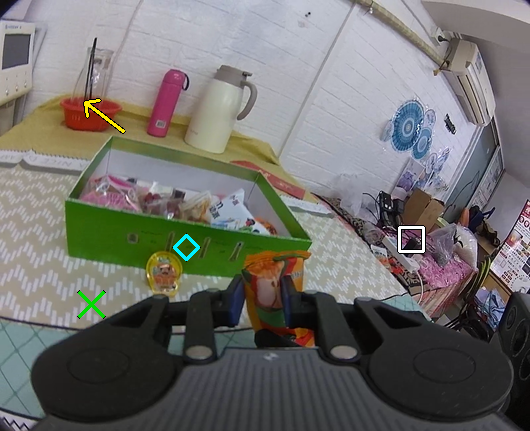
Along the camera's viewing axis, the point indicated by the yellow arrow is 43.9 centimeters out.
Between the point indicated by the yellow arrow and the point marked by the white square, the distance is 114.7 centimeters.
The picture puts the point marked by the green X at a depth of 16.7 centimeters.
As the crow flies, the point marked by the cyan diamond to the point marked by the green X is 11.4 centimeters.
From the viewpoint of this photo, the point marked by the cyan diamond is 23.8 centimeters away.
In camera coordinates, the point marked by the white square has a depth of 84.3 centimeters.
